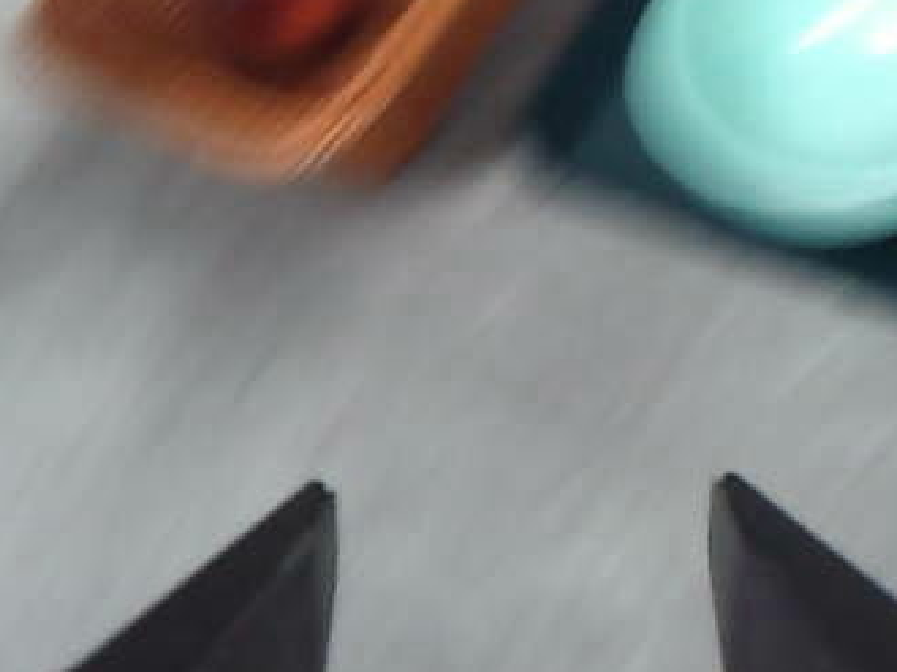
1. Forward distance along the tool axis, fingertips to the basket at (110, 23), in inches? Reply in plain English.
Counting only the direction the gripper points, the basket at (110, 23) is ahead of the jaw tips by 16.1 inches.
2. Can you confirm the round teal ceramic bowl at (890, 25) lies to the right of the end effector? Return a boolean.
true
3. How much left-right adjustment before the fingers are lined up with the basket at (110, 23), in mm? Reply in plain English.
With respect to the gripper tips, the lateral displacement of the basket at (110, 23) is 171 millimetres left.
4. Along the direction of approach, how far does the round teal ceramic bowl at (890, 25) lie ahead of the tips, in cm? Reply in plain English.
The along-axis distance from the fingertips to the round teal ceramic bowl at (890, 25) works out to 29.7 centimetres.
